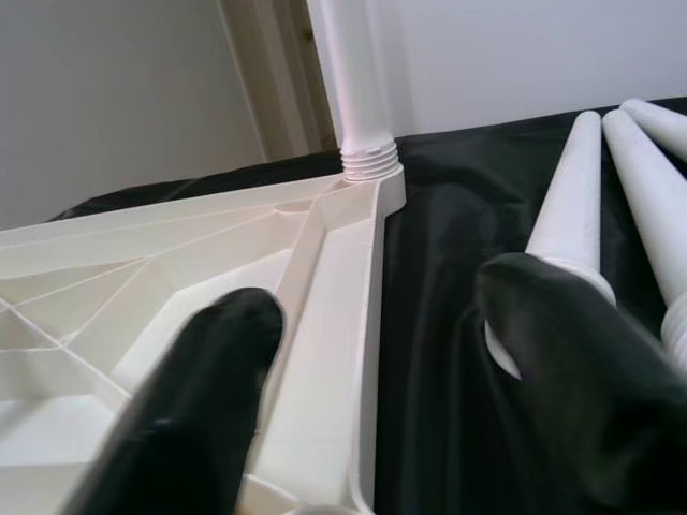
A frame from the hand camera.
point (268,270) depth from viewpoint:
32.3 cm
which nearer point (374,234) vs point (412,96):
Point (374,234)
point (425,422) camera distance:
16.9 cm
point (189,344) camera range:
7.1 cm
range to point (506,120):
54.1 cm
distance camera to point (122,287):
28.9 cm
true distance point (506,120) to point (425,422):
46.9 cm
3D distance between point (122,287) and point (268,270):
9.8 cm
